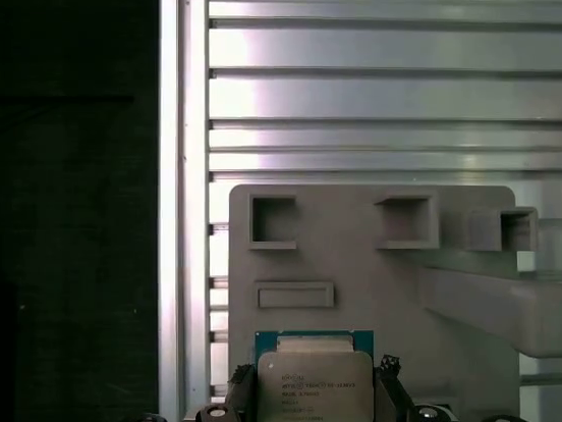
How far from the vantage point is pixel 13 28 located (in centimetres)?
117.0

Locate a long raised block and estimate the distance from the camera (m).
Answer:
[504, 314], 0.178 m

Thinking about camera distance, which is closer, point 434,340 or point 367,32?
point 434,340

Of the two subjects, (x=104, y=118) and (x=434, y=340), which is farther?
(x=104, y=118)

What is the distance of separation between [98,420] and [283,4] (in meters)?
1.187

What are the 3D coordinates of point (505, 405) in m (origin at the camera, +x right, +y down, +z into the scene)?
(0.169, 0.146, 0.294)

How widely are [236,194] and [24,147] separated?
1112mm

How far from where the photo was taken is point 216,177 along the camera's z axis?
0.311 metres

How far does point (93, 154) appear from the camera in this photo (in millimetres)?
1153

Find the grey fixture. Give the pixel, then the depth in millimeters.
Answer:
[372,279], 297 millimeters

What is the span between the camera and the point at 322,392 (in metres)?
0.145

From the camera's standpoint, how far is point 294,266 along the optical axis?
0.977ft

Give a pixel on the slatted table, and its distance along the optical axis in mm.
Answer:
[372, 96], 314 mm

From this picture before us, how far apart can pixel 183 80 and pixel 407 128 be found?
177 mm

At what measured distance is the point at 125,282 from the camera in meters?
1.128

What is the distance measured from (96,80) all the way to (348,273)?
1.119 metres

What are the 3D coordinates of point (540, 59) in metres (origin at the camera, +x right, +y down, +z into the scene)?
(0.207, -0.121, 0.319)

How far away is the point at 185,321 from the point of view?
30.1 centimetres

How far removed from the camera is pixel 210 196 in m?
0.307

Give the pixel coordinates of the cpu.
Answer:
(314, 385)

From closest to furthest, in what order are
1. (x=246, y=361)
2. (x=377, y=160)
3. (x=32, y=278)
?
(x=246, y=361), (x=377, y=160), (x=32, y=278)
